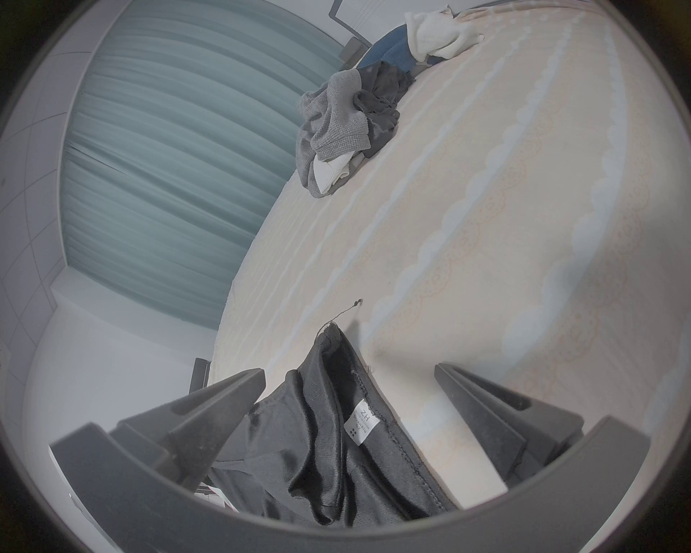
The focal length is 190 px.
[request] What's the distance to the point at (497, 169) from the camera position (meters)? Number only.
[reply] 0.094
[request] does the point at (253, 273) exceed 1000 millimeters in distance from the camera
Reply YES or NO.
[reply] NO.
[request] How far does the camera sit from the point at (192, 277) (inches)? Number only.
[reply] 65.8
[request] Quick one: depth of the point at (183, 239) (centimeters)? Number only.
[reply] 141.0
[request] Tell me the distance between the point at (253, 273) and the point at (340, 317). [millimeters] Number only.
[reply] 596
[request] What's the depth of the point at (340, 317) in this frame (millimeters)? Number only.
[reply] 170
